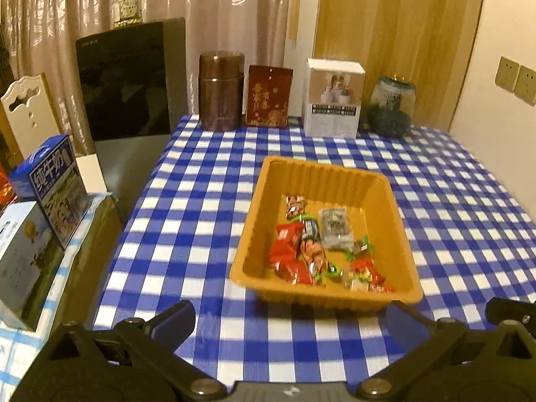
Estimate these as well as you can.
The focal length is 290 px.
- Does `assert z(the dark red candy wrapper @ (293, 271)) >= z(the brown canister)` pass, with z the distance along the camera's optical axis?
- No
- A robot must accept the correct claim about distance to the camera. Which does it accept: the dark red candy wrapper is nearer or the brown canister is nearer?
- The dark red candy wrapper is nearer
